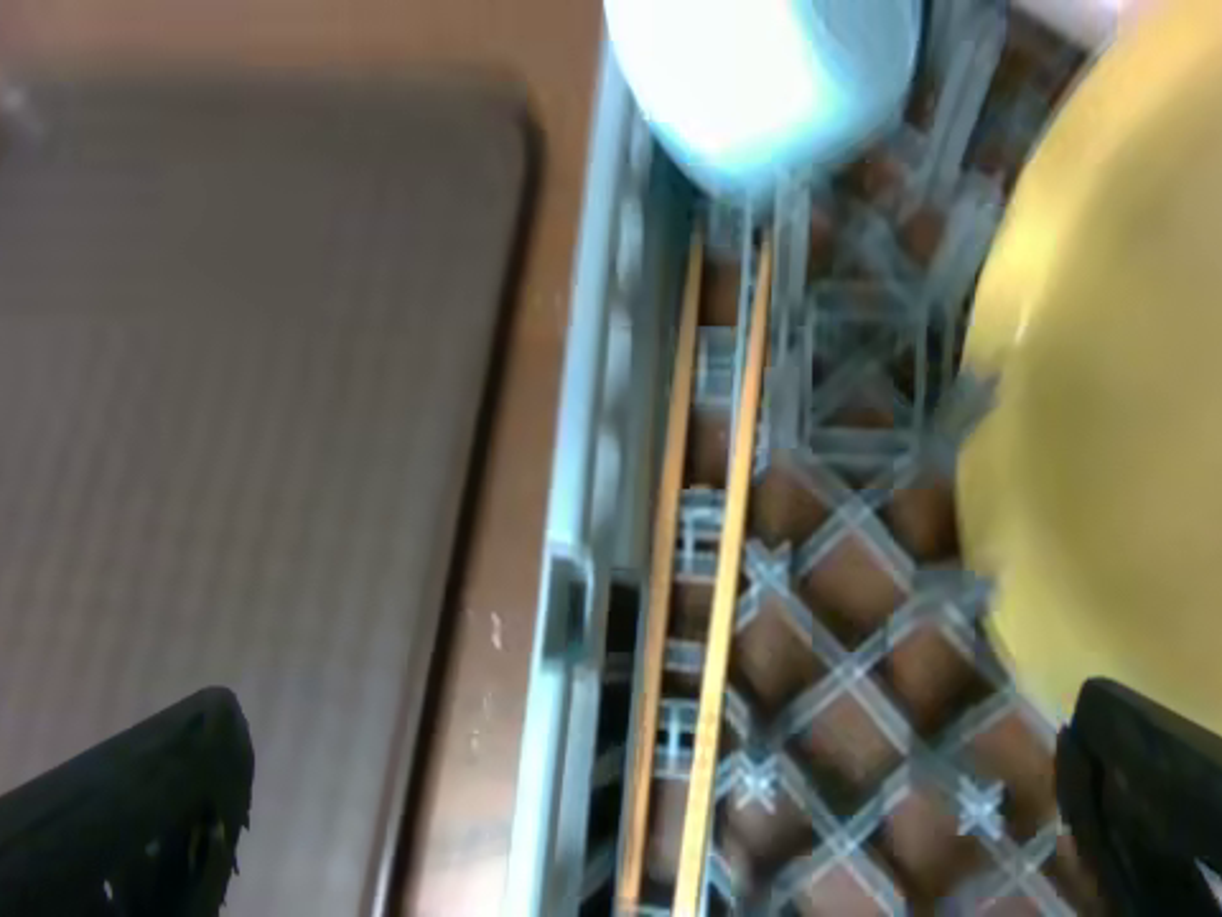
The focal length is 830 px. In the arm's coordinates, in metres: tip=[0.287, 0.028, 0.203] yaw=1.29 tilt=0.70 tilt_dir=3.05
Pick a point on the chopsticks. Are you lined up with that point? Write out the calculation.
Chopsticks: at (731, 513)
Where the gripper would land, going straight down: (738, 702)
Offset right in the image ≈ 0.000 m
Offset up in the image ≈ 0.066 m
Image right, in the arm's axes = (cos(yaw), sin(yaw)) = (cos(1.29), sin(1.29)) = (0.277, 0.961)
Image up, in the arm's axes = (-sin(yaw), cos(yaw)) = (-0.961, 0.277)
Move = offset right × image right + offset up × image up = 0.000 × (0.277, 0.961) + 0.066 × (-0.961, 0.277) = (-0.063, 0.018) m
New position = tip + move = (0.287, 0.028) + (-0.063, 0.018) = (0.224, 0.046) m
Length of the move = √((-0.063)² + 0.018²) = 0.066 m
Lined up (within 0.02 m)? 0.066 ≥ 0.02, so no
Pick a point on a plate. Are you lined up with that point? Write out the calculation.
Plate: at (1210, 434)
Where the gripper would land, going straight down: (738, 702)
Offset right in the image ≈ 0.122 m
Offset up in the image ≈ 0.067 m
Image right, in the arm's axes = (cos(yaw), sin(yaw)) = (cos(1.29), sin(1.29)) = (0.277, 0.961)
Image up, in the arm's axes = (-sin(yaw), cos(yaw)) = (-0.961, 0.277)
Move = offset right × image right + offset up × image up = 0.122 × (0.277, 0.961) + 0.067 × (-0.961, 0.277) = (-0.031, 0.136) m
New position = tip + move = (0.287, 0.028) + (-0.031, 0.136) = (0.256, 0.164) m
Length of the move = √((-0.031)² + 0.136²) = 0.139 m
Lined up (within 0.02 m)? 0.139 ≥ 0.02, so no
